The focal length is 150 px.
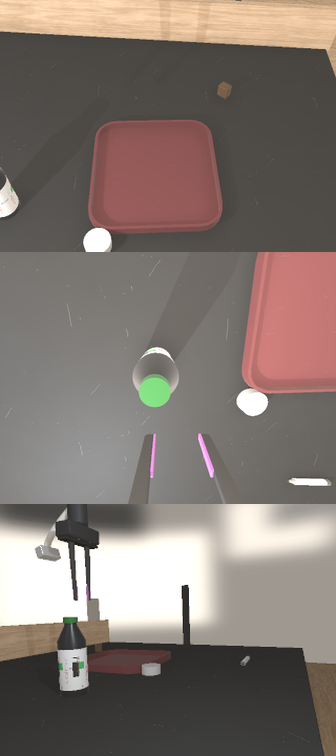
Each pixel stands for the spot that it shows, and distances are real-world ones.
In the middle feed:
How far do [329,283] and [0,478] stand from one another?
841 millimetres

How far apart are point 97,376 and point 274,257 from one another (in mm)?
393

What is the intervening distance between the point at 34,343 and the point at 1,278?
0.369 feet

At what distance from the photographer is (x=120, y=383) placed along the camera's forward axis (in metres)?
0.310

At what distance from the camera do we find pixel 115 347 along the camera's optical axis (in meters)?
0.289

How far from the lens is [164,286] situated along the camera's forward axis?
0.265 m

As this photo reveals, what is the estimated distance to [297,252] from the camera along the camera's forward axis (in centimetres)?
26.2

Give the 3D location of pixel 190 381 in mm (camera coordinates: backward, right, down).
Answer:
(-319, 48, 8)

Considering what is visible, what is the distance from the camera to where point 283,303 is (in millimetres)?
284

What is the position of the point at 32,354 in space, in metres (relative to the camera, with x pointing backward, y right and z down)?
(-0.282, -0.269, -0.047)

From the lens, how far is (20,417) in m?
0.317

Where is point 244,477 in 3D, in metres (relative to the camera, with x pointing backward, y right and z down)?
(-0.404, 0.203, 0.266)

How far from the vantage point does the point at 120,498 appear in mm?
400

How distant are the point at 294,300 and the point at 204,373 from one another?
0.212 meters

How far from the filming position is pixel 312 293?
282 millimetres

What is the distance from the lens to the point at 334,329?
0.304 metres

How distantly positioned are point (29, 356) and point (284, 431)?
592mm
